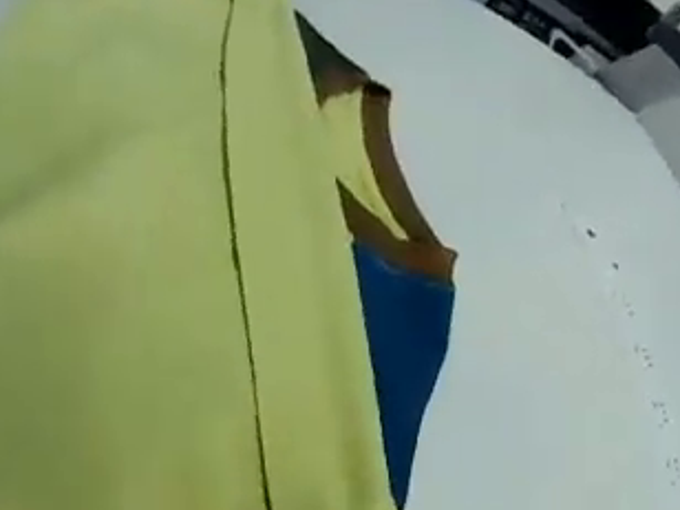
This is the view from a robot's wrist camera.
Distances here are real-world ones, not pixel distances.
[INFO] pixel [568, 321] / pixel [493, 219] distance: 7.2 centimetres
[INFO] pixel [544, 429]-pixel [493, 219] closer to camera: Pixel [544, 429]
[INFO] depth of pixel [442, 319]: 18.5 centimetres
